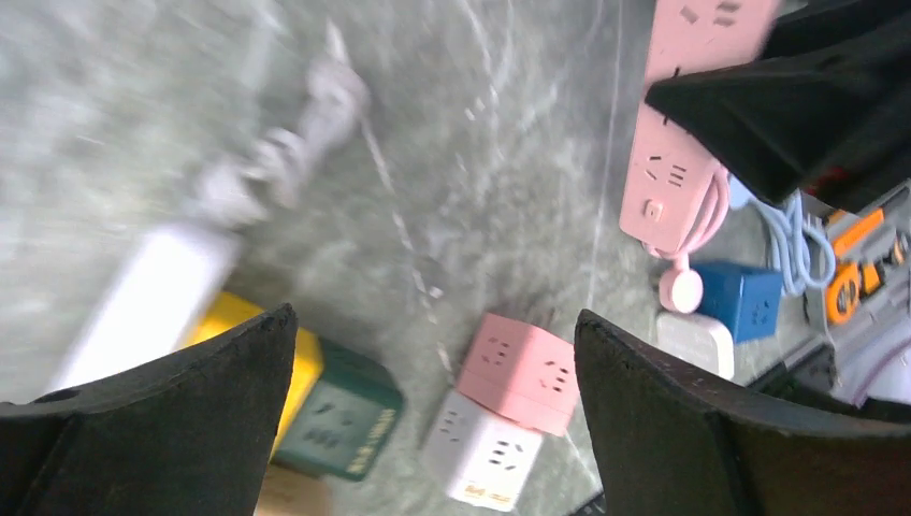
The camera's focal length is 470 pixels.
> Camera-to-white plug at (479, 452) range?
0.290 meters
> Could you work out how far sideways the hand must move to line up with the pink socket at (517, 378)?
Right 0.045 meters
> Which way is the white plug at (479, 452) from the fingertips, left or right, and how far?
Right 0.022 meters
> Could you tell me how far to the left or right the yellow cube at (232, 311) is from the fingers?
Left 0.103 meters
> Report the distance the yellow cube at (232, 311) lies ahead of the fingertips along the gripper's heading.
0.042 meters
